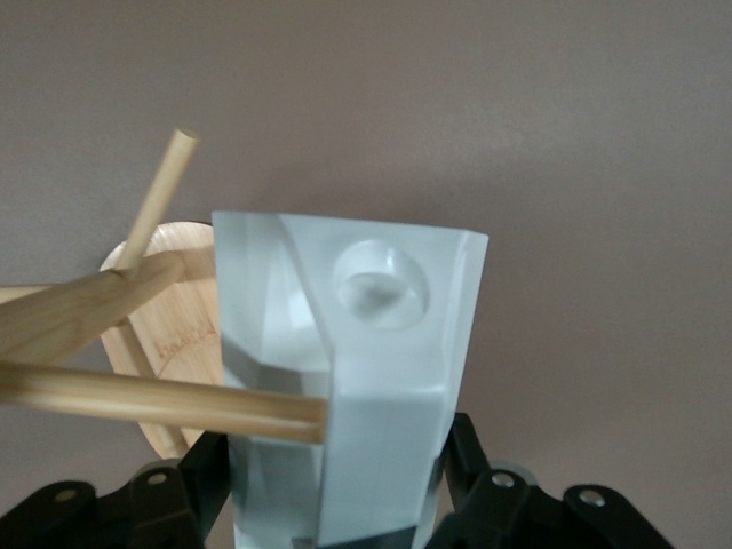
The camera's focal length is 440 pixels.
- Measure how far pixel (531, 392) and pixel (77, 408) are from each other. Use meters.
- approximately 0.417 meters
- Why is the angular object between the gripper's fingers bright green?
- It isn't green; the angular object is white or very pale blue.
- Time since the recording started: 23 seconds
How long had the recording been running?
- 23 seconds
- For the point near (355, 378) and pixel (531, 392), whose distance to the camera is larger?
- pixel (531, 392)
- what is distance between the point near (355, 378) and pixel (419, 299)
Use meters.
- approximately 0.028 meters
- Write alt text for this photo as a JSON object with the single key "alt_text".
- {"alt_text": "A black gripper around a pale, angular object beside a wooden stand with pegs"}
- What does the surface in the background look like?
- Plain, greyish-brown and smooth
